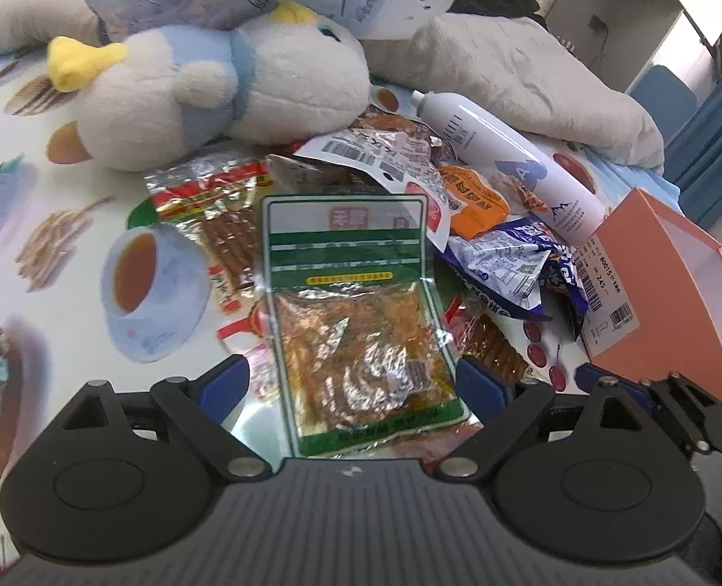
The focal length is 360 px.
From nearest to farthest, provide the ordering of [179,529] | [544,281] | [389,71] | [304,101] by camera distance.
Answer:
[179,529] < [304,101] < [544,281] < [389,71]

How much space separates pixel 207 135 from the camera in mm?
202

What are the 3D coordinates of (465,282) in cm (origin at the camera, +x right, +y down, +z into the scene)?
(7.0, -0.7, 23.5)

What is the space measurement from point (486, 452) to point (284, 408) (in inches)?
4.88

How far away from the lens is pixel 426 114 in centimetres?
32.0

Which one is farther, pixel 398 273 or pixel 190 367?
pixel 398 273

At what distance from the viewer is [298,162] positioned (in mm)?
197

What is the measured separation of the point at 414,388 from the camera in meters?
0.184

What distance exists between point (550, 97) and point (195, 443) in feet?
1.854

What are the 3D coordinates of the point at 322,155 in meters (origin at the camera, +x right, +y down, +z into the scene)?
(-0.023, -0.083, 0.204)

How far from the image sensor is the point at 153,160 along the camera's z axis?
0.612 ft

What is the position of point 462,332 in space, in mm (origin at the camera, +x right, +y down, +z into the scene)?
(62, 24, 215)

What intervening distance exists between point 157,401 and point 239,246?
0.458 feet

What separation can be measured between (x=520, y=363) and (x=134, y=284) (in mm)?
248

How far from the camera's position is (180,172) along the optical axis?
19.8 centimetres

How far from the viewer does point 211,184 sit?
0.207 meters

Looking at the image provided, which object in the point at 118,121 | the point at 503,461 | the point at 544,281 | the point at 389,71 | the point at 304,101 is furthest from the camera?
the point at 389,71

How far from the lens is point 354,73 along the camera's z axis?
0.222 metres

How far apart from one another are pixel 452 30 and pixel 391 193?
335 mm

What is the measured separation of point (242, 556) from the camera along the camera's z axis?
0.039 metres

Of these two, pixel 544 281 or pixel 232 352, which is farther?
pixel 544 281

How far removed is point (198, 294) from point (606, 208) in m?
0.532
